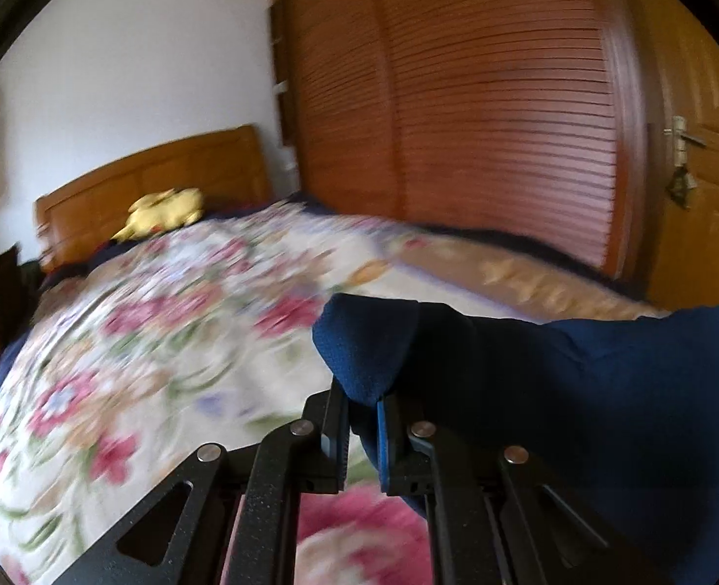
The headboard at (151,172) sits 122.7 cm from the camera.
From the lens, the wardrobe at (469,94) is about 59.4 cm away.
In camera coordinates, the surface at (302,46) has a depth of 105.3 cm.
